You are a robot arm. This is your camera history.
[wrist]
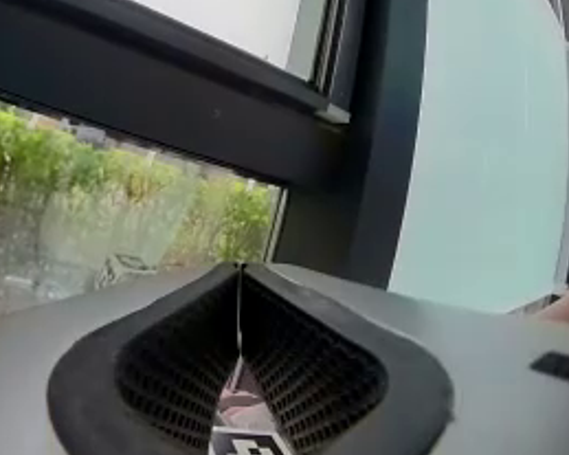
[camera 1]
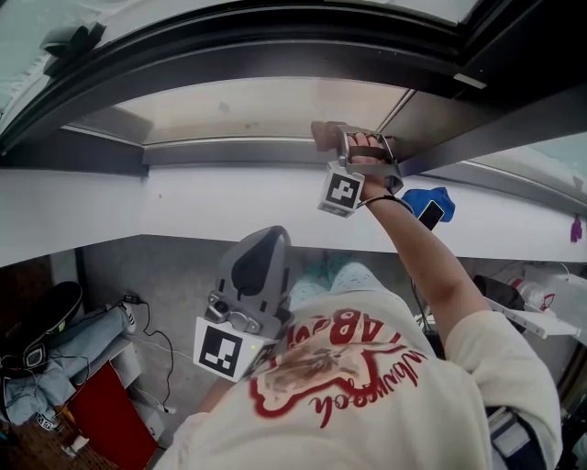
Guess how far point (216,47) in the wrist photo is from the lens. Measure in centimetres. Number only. 21.5
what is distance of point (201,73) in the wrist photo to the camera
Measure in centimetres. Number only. 22.4
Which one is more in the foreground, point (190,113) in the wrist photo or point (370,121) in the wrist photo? point (190,113) in the wrist photo
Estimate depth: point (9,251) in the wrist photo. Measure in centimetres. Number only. 25.3
